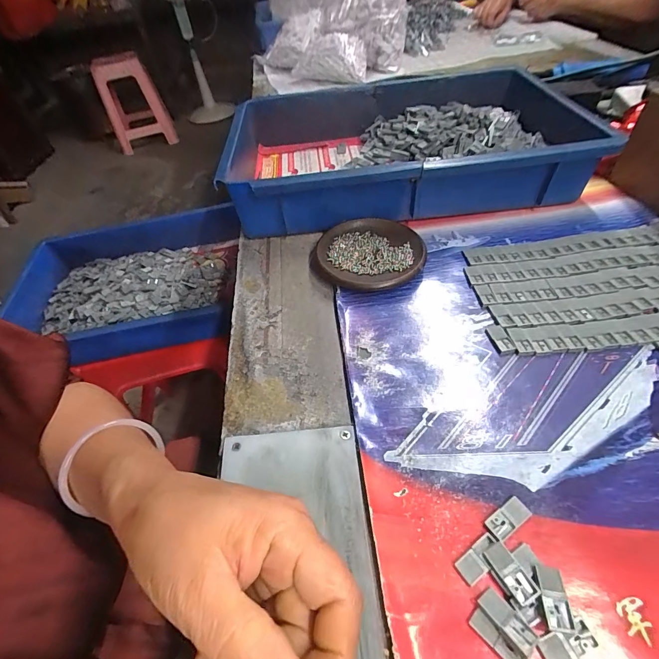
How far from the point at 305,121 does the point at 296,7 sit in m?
0.828

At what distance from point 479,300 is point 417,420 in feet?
0.467

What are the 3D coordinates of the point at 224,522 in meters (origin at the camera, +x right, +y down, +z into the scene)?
(-0.045, 0.083, 0.154)

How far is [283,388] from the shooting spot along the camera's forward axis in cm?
29.6

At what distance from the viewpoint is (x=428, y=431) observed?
260mm

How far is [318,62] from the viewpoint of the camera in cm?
79.1

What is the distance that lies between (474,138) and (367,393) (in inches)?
15.82

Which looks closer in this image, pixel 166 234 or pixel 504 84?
pixel 504 84

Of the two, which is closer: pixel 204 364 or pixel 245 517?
pixel 245 517

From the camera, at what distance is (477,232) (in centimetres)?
40.9

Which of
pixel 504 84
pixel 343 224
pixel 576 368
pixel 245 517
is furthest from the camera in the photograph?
pixel 504 84

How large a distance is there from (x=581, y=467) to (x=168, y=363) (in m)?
0.555

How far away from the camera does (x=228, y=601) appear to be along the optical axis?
136 mm

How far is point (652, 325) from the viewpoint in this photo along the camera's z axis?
11.87 inches

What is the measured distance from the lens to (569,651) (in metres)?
0.177

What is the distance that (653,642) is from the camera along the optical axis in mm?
179

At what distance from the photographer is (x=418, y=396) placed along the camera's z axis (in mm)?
278

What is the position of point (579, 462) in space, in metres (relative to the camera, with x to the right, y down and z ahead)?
(0.166, 0.088, 0.238)

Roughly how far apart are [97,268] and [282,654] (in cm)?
75.3

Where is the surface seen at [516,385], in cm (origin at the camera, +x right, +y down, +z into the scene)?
(14.5, 4.4, 27.9)

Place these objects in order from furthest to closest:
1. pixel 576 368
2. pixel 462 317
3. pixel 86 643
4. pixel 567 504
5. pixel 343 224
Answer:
pixel 343 224
pixel 462 317
pixel 576 368
pixel 567 504
pixel 86 643

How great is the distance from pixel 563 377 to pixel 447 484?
13.0cm

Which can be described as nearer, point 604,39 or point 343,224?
point 343,224
